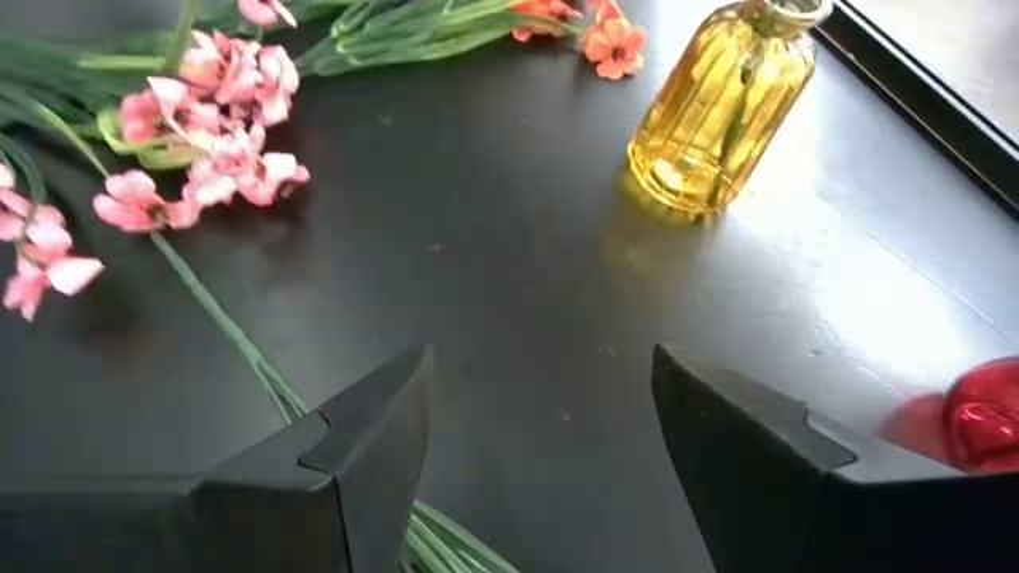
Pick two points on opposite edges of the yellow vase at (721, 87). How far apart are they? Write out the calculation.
Real span ≈ 5.2 cm
Endpoints: (680, 61), (778, 123)
Span in the image = sqrt((778 - 680)^2 + (123 - 61)^2) = 116 px
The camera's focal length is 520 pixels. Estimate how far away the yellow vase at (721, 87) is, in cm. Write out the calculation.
Distance = focal length * real span / span in the image = 520 * 5.2 / 116 = 23.3 cm
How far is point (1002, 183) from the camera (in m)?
0.32
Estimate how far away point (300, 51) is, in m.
0.31
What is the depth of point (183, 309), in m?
0.23
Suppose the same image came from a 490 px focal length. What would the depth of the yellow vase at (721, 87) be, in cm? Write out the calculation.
Distance = focal length * real span / span in the image = 490 * 5.2 / 116 = 22.0 cm
